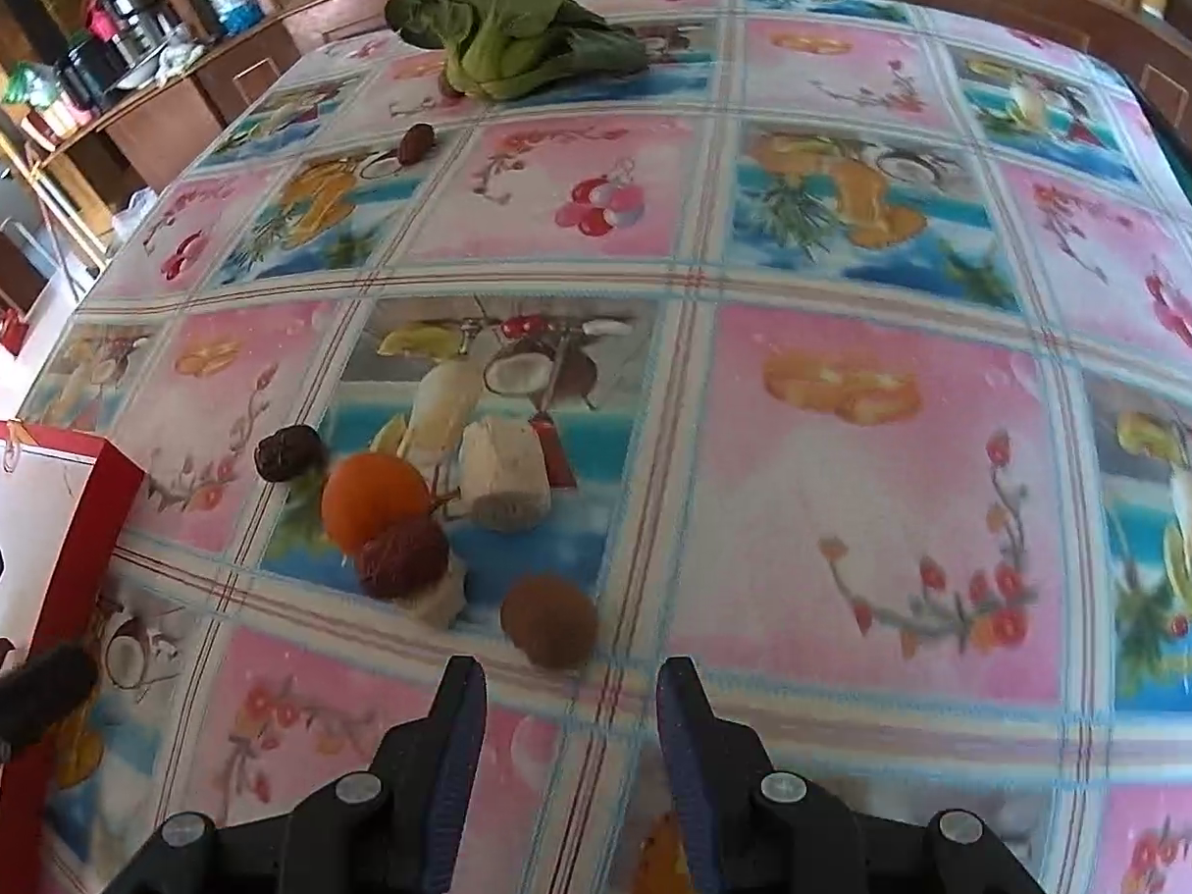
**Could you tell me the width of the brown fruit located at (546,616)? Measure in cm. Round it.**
3 cm.

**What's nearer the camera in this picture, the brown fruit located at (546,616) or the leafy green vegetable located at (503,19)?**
The brown fruit.

